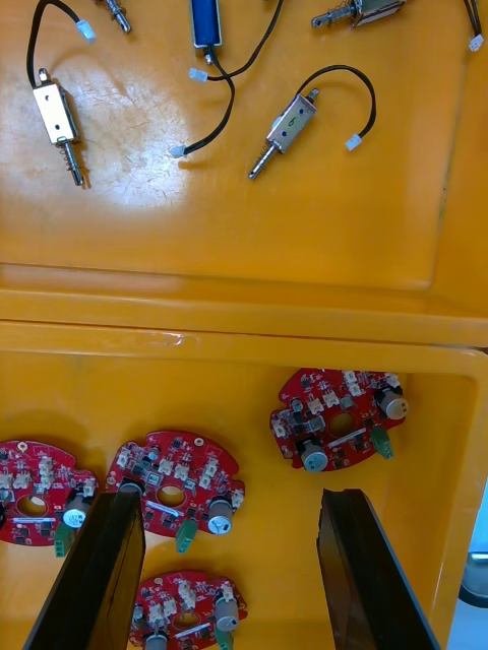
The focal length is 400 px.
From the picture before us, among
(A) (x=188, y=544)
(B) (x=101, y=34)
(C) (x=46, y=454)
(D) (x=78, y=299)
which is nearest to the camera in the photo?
(D) (x=78, y=299)

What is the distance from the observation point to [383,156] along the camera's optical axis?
246mm

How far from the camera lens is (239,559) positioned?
0.295 metres

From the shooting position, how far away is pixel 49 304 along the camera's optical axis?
0.188 metres

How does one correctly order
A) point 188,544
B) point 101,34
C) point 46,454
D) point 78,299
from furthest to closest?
point 188,544 → point 46,454 → point 101,34 → point 78,299

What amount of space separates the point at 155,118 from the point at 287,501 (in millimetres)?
270

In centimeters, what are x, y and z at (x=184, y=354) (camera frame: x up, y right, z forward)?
(-2.0, -2.4, 19.7)

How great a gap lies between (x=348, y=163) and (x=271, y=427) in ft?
0.574

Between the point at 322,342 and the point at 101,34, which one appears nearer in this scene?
the point at 322,342

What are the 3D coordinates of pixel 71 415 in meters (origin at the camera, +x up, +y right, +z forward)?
(-0.067, -0.107, 0.263)

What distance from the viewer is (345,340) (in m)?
0.201

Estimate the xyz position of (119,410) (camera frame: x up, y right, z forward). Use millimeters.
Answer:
(-63, -76, 264)

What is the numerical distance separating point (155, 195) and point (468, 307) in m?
0.194

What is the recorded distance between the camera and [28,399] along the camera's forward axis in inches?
10.16

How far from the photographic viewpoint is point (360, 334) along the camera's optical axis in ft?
0.659

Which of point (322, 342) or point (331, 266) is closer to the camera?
point (322, 342)

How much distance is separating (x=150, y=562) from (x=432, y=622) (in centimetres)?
18.8

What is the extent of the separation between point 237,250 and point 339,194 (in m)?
0.072

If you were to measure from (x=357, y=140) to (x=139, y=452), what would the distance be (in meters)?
0.235

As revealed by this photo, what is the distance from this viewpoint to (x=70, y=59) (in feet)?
0.733

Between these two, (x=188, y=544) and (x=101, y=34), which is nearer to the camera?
(x=101, y=34)

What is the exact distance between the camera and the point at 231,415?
0.271 meters

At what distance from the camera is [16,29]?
8.61 inches
